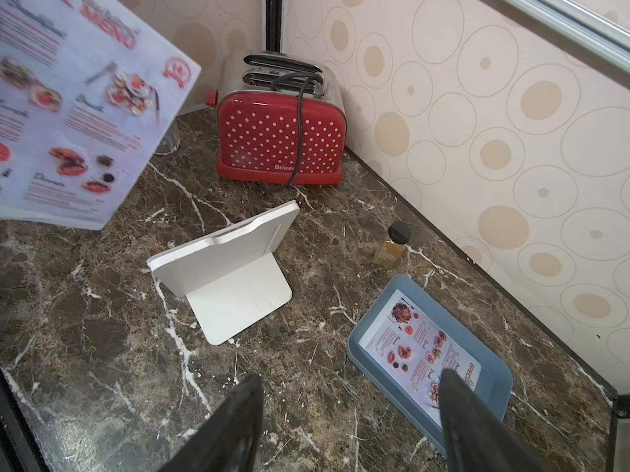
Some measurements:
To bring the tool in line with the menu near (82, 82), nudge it left.
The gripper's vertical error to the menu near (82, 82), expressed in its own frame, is 9.5 cm up.
